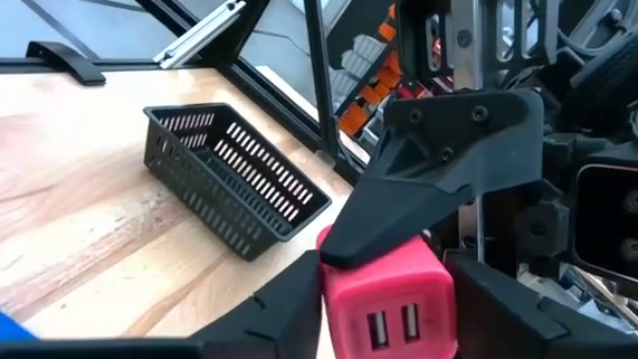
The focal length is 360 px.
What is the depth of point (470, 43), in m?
0.132
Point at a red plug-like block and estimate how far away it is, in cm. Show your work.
Position in the image: (389, 296)
Endpoints: (330, 329), (454, 295)
Size in the image = sqrt((454 - 330)**2 + (329 - 295)**2) = 129 px
Real size ~ 3.2 cm
Depth = focal length * real size / size in the image = 360 * 3.2 / 129 = 8.9 cm
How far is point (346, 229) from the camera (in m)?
0.095
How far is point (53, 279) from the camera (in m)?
0.205
